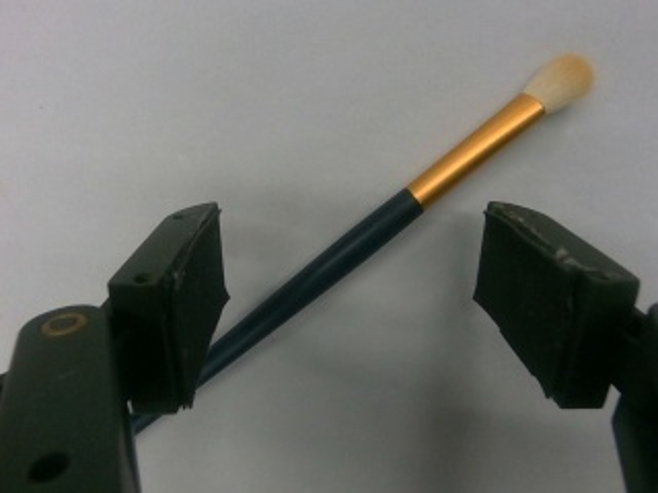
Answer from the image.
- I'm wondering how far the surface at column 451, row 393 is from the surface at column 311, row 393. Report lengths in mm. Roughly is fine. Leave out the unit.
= 36
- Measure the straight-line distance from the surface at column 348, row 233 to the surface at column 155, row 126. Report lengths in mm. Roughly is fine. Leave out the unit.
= 57
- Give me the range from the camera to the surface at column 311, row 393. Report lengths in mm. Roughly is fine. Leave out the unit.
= 118
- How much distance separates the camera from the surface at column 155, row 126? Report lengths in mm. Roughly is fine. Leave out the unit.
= 113
